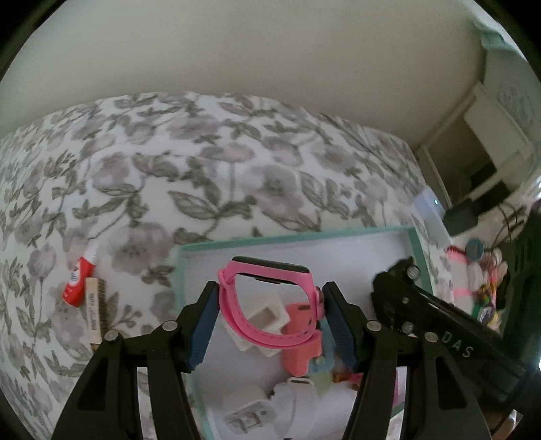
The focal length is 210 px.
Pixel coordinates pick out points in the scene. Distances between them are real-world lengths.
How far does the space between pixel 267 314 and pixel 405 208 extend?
28.6cm

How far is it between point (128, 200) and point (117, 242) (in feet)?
0.165

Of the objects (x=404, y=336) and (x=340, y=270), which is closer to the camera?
(x=404, y=336)

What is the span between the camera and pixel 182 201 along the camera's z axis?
21.1 cm

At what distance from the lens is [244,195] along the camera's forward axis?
23.1 centimetres

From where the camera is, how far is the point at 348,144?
12.51 inches

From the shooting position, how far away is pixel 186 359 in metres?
0.058

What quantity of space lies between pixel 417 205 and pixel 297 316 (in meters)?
0.298

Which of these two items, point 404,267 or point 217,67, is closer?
point 404,267

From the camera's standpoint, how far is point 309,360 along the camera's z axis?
15.6cm

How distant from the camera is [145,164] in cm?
20.3

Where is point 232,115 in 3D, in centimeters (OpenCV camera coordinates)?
(-5.7, -18.1, 28.1)

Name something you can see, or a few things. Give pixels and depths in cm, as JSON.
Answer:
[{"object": "teal-rimmed box", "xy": [298, 237], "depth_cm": 19.6}]

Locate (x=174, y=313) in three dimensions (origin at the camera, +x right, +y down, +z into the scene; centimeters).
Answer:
(-8.8, 7.4, 16.8)

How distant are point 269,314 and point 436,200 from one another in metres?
0.354

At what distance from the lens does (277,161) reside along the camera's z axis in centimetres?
26.1

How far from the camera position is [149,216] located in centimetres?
19.6

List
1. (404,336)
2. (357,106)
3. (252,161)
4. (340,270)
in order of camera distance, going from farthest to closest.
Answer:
(357,106) → (252,161) → (340,270) → (404,336)
